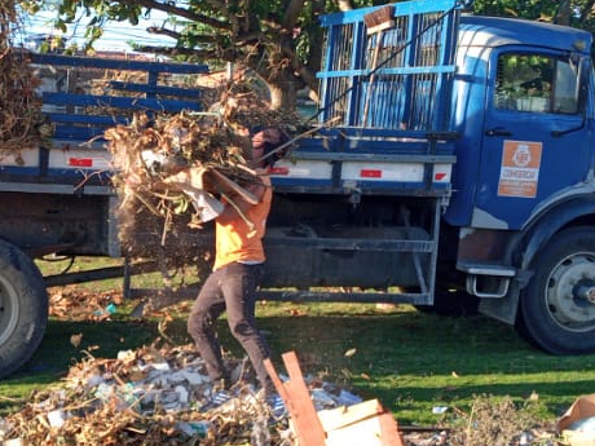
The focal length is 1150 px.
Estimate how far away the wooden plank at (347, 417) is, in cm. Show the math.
Opposite edges: (320, 423), (380, 404)
Actual size ≈ 30.4 cm
Apparent size = √((380 - 320)² + (423 - 404)²) = 63 px
Depth = focal length · actual size / apparent size = 1150 · 30.4 / 63 = 554.9 cm
